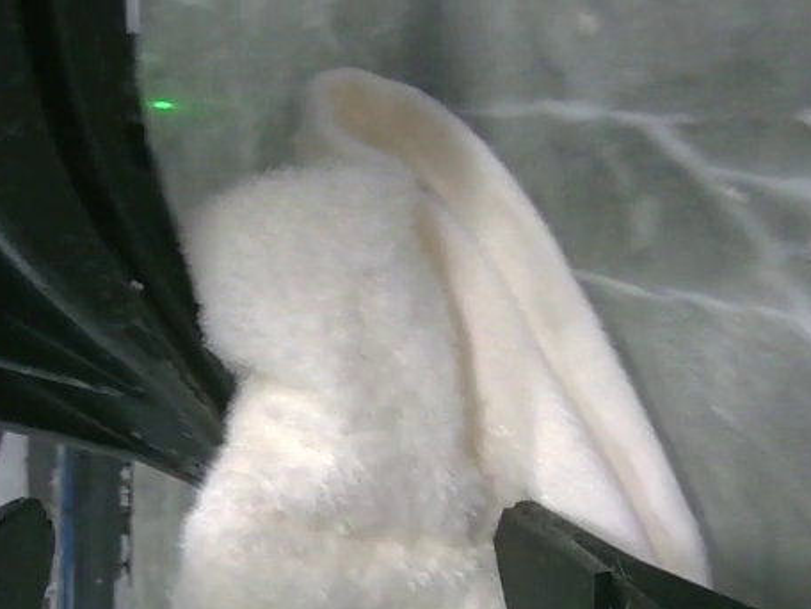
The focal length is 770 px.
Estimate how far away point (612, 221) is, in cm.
14.1
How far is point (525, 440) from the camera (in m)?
0.141
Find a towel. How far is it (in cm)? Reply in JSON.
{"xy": [434, 399], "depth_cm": 14.3}
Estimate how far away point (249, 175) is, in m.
0.240
